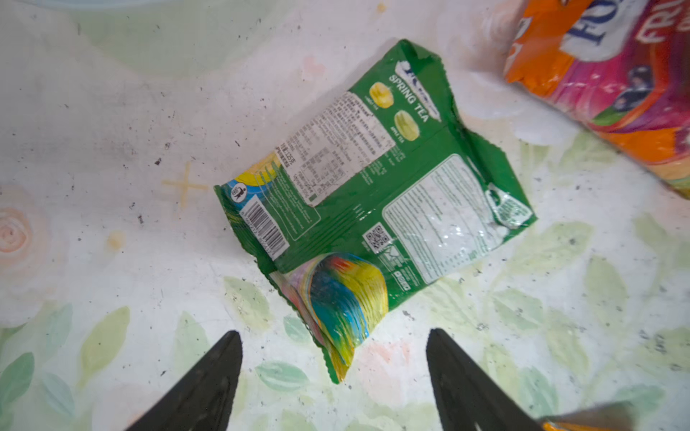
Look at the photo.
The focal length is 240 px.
1. Now find how far the surface at (151,390) is from the table at pixel (111,111).
18.9 centimeters
2. What's the straight distance from the surface at (432,133) over to the surface at (255,119)?
11.7 centimeters
3. Distance from the surface at (88,285) to the surface at (259,232)?
14.1 centimeters
4. The surface at (432,133) — depth?
14.3 centimeters
5. How far is the surface at (398,149) located from the surface at (179,268)?
16.7 centimeters
